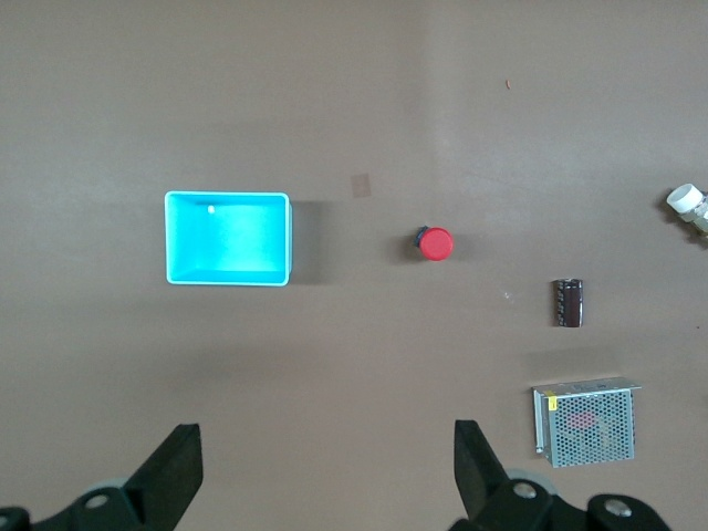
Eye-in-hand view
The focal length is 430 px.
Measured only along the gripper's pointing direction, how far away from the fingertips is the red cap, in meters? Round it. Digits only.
0.34
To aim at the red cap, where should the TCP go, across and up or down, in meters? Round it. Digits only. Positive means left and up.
(-0.10, 0.06)
